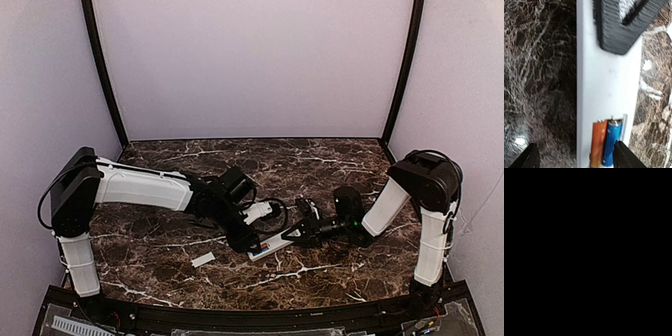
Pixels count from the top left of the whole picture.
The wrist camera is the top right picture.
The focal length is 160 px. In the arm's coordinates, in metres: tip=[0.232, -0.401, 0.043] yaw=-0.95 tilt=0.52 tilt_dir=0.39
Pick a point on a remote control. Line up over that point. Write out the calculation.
Remote control: at (608, 89)
Going straight down, the gripper lands at: (576, 148)
Gap right in the image ≈ 0.017 m
Gap up in the image ≈ 0.041 m
Image right, in the arm's axes = (cos(yaw), sin(yaw)) = (cos(-0.95), sin(-0.95)) = (0.582, -0.813)
Image up, in the arm's axes = (-sin(yaw), cos(yaw)) = (0.813, 0.582)
Move = gap right * image right + gap up * image up = 0.017 * (0.582, -0.813) + 0.041 * (0.813, 0.582) = (0.043, 0.010) m
New position = tip + move = (0.232, -0.401) + (0.043, 0.010) = (0.275, -0.391) m
Distance to move = sqrt(0.043^2 + 0.010^2) = 0.044 m
Lined up before moving (within 0.02 m)? 0.044 >= 0.02, so no
